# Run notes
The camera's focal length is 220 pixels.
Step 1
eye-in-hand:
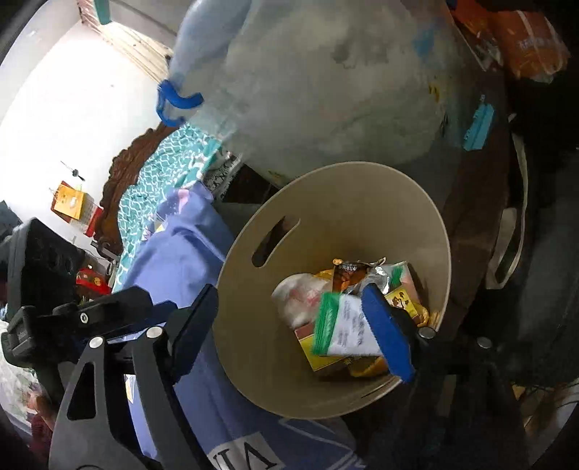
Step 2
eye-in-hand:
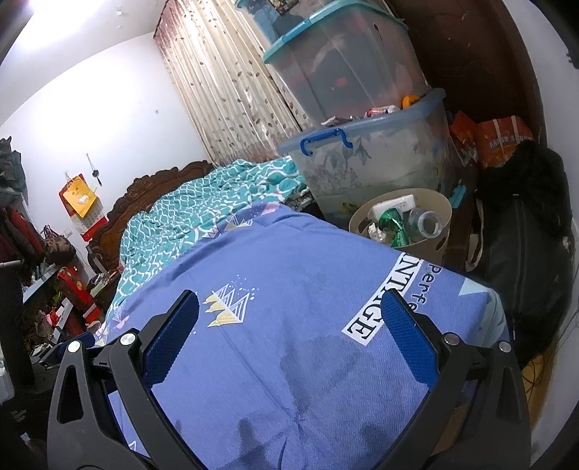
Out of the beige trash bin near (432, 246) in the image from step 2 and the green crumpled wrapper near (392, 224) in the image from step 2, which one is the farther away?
Probably the green crumpled wrapper.
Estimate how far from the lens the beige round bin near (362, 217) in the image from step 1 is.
Roughly 227 mm.
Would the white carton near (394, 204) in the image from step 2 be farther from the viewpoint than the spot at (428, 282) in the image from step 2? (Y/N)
Y
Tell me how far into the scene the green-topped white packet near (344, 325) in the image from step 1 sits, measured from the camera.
Maybe 190 mm.
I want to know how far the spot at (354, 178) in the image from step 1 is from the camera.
That's 194 mm.
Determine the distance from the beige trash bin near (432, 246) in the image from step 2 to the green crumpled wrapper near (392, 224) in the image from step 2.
Approximately 88 mm.
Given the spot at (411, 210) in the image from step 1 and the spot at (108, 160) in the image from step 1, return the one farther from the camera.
I'd go with the spot at (108, 160) in the image from step 1.
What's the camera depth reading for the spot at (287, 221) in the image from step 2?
Roughly 546 mm.
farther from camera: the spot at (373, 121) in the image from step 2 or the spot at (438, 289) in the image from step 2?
The spot at (373, 121) in the image from step 2 is deeper.
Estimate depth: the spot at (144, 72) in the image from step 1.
1571 mm.
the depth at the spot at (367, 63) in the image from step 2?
Depth: 389 mm.
